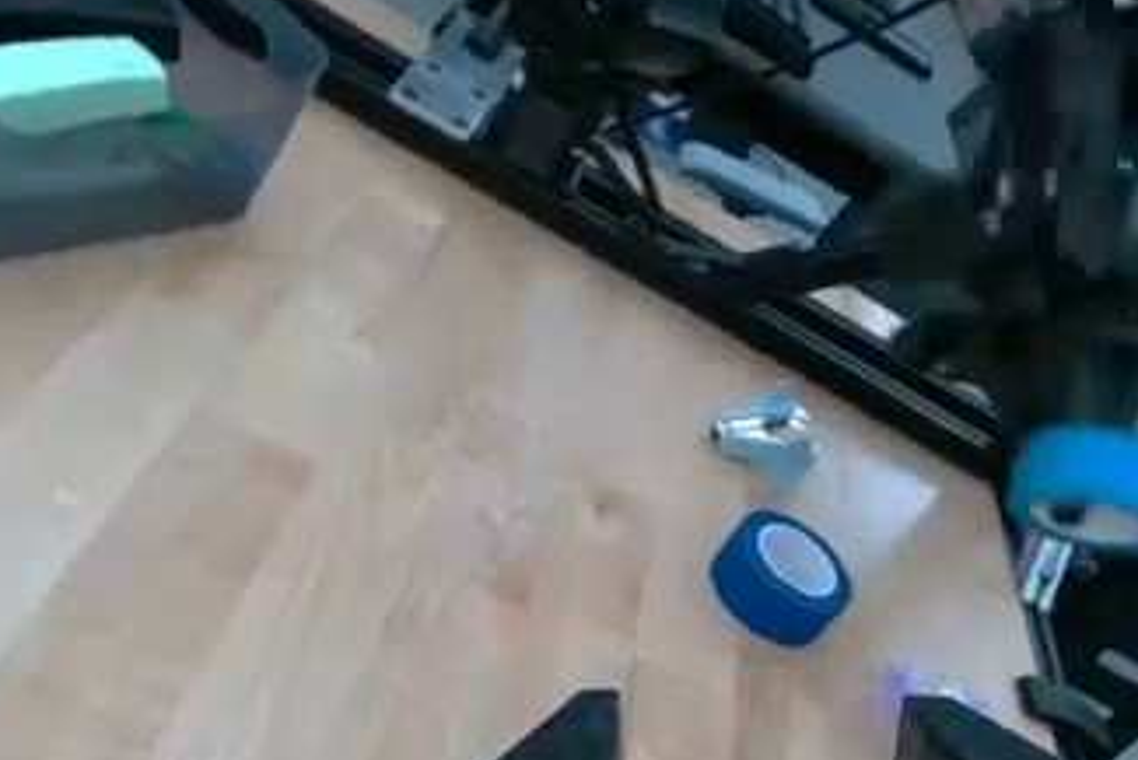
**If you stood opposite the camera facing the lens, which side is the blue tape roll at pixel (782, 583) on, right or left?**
left

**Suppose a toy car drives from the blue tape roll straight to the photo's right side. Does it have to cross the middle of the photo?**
no

